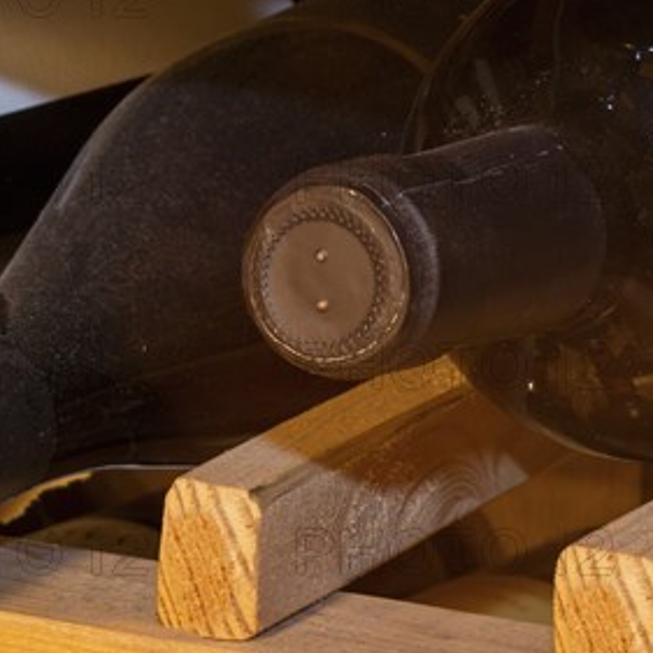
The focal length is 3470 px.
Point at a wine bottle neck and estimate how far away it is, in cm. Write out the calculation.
Pixel: (426, 252)
Edge pixels: (249, 298), (603, 210)
Size in the image = √((603 - 249)² + (298 - 210)²) = 365 px
Real size ≈ 5.6 cm
Depth = focal length · real size / size in the image = 3470 · 5.6 / 365 = 53.2 cm
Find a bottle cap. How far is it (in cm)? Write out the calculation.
Pixel: (326, 280)
Edge pixels: (305, 187), (349, 377)
Size in the image = √((349 - 305)² + (377 - 187)²) = 195 px
Real size ≈ 3.0 cm
Depth = focal length · real size / size in the image = 3470 · 3.0 / 195 = 53.4 cm
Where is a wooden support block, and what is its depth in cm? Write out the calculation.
Pixel: (335, 496)
Edge pixels: (159, 589), (507, 417)
Size in the image = √((507 - 159)² + (589 - 417)²) = 388 px
Real size ≈ 6.9 cm
Depth = focal length · real size / size in the image = 3470 · 6.9 / 388 = 61.7 cm
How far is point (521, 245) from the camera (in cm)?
55.3
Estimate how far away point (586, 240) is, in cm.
57.2
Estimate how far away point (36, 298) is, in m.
0.67
